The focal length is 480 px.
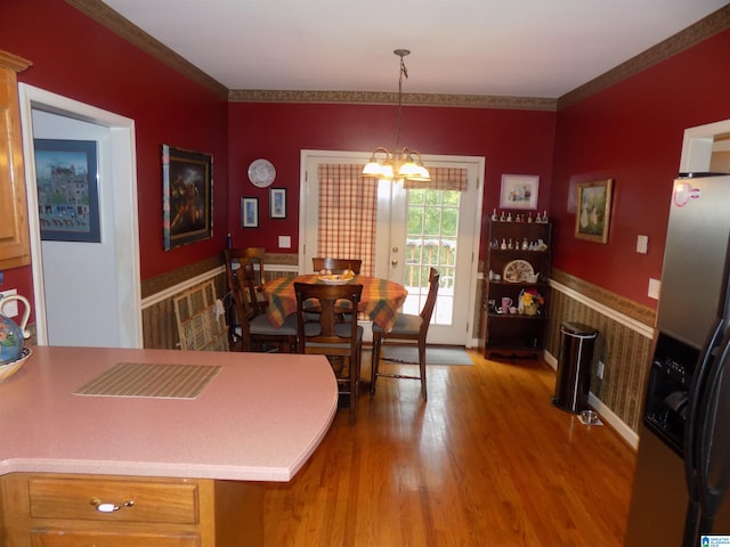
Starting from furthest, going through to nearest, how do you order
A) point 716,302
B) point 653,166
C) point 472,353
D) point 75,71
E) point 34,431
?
point 472,353, point 653,166, point 75,71, point 716,302, point 34,431

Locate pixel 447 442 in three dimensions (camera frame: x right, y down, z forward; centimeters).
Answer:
(57, 116, 327)

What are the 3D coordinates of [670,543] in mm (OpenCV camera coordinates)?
(1152, 1018, 1807)

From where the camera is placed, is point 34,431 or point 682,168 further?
point 682,168

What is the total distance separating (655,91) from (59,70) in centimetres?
362

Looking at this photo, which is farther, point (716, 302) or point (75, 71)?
point (75, 71)

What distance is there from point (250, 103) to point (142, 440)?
4.42m

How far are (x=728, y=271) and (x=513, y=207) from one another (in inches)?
145

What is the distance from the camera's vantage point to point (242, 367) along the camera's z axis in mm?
1917

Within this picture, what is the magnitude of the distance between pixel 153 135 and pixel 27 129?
4.32 ft

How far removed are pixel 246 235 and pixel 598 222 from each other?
3.50m

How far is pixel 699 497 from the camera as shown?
1.55 m

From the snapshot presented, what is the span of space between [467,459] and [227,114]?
13.5 feet

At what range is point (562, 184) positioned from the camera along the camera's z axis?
477cm

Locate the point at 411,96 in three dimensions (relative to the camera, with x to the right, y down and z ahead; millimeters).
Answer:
(481, -1847, 4984)

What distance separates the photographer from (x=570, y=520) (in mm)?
2512

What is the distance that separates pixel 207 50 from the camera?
145 inches

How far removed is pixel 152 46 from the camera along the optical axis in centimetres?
339

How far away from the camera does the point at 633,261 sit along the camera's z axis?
11.1ft

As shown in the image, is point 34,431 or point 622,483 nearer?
point 34,431

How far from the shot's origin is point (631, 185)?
347cm

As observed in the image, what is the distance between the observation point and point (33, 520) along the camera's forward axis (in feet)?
4.47

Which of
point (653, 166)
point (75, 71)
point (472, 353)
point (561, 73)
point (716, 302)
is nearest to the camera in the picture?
point (716, 302)
